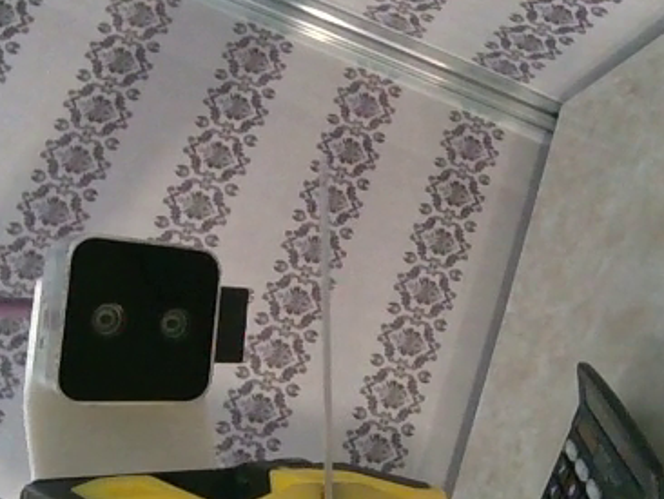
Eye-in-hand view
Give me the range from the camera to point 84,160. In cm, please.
74.5 cm

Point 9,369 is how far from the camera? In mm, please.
692 mm

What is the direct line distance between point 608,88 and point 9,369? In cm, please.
64.3 cm

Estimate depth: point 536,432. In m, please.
0.585 m

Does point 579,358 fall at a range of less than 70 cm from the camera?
yes

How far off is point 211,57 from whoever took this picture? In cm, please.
79.1 cm

